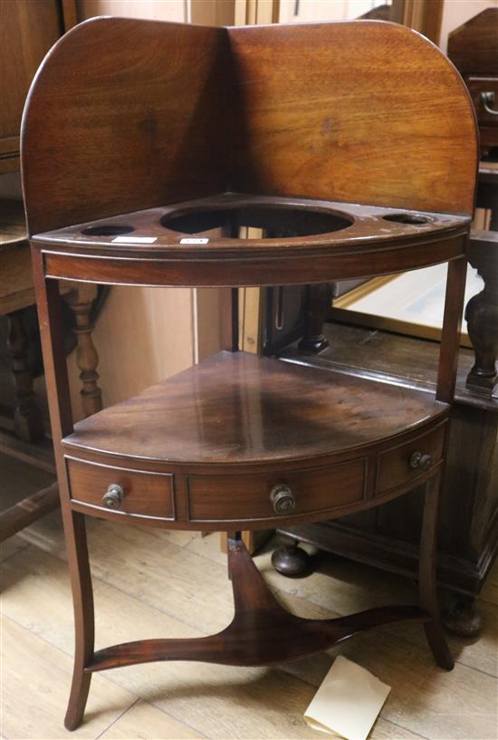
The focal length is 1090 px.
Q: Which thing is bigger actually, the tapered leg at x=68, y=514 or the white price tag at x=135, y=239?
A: The tapered leg.
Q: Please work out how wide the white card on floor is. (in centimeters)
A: About 11 centimetres across.
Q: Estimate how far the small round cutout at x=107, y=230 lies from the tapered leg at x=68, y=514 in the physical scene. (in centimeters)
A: They're about 42 centimetres apart.
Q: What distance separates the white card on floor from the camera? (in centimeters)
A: I'd estimate 176 centimetres.
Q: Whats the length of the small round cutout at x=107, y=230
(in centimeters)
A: around 7 centimetres
